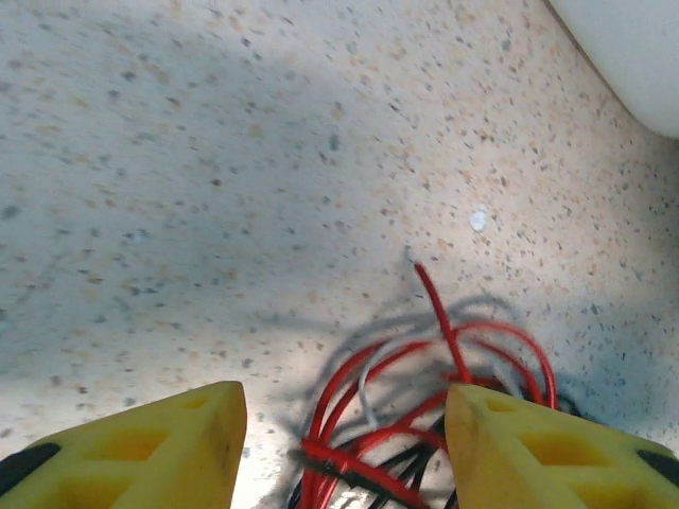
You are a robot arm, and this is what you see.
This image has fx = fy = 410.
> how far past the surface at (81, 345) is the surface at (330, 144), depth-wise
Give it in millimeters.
~24mm.
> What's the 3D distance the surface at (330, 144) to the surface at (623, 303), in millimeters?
~152mm.
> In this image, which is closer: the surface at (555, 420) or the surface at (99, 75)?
The surface at (555, 420).
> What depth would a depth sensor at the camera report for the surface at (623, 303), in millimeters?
~186mm.
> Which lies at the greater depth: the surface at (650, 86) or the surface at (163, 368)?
The surface at (650, 86).
